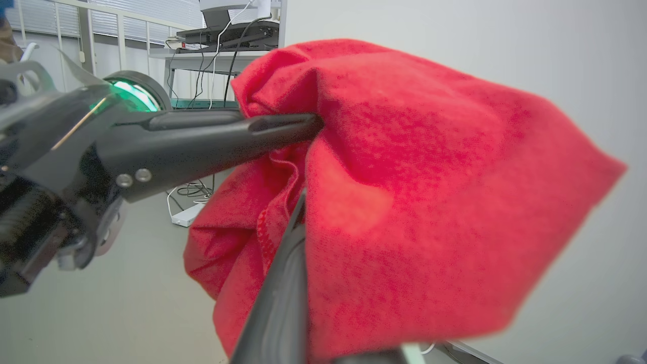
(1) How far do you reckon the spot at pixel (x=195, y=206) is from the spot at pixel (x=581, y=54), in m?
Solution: Somewhere around 1.488 metres.
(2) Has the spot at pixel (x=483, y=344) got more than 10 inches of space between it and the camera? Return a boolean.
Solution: True
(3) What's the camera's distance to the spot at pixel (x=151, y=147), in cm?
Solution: 8.4 centimetres or so.
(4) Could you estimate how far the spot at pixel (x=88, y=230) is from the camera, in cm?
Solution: Close to 7.9 centimetres.
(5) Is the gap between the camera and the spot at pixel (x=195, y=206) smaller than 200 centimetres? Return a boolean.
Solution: True
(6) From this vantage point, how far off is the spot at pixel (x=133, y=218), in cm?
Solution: Roughly 116.9 centimetres.
